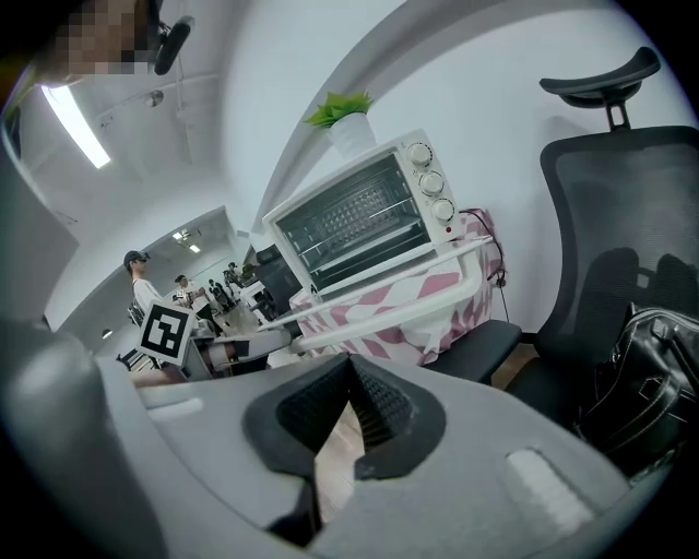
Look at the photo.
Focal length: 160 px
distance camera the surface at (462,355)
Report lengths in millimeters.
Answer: 221 millimeters
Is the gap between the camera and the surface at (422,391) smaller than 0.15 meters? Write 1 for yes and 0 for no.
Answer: 1
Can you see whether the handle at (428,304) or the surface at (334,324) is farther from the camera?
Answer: The surface at (334,324)
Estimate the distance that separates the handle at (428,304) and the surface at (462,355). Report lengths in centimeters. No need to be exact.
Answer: 15 centimeters
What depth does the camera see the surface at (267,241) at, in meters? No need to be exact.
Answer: 2.40 meters
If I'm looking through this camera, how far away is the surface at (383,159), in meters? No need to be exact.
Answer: 0.30 meters
